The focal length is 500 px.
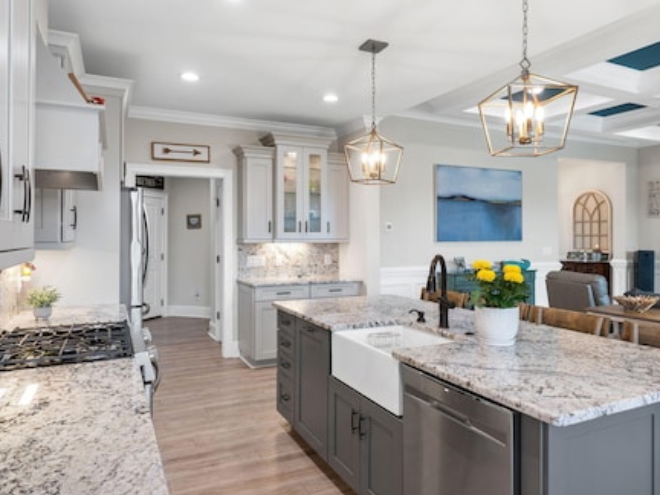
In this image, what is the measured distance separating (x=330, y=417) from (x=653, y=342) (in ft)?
5.57

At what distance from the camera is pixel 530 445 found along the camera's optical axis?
58.9 inches

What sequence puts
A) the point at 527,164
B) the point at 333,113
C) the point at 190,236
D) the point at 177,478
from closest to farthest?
the point at 177,478
the point at 333,113
the point at 527,164
the point at 190,236

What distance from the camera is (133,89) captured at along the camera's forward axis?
450 cm

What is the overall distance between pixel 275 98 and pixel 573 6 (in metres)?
2.79

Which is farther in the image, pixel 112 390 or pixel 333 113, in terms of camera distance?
pixel 333 113

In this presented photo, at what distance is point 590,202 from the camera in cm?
871

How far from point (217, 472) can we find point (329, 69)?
9.77ft

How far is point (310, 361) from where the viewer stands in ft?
10.0

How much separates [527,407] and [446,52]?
281 centimetres

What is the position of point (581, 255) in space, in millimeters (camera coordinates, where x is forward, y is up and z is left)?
(8040, -133, -4167)

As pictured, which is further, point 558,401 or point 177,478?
point 177,478

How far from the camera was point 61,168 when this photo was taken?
207cm

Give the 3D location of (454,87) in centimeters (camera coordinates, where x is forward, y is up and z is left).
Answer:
(435, 143, -112)

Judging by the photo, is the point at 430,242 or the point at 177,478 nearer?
the point at 177,478

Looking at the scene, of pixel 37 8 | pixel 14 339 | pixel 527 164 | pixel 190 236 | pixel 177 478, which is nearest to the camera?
pixel 37 8

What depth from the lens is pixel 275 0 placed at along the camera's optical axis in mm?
2776

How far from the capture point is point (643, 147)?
302 inches

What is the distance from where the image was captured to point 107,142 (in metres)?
3.73

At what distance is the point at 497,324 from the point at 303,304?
160 cm

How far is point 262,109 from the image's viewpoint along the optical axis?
17.0 feet

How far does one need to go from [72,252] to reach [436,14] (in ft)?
9.81

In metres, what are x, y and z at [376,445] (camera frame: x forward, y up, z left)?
(2.33, -0.92, -0.22)
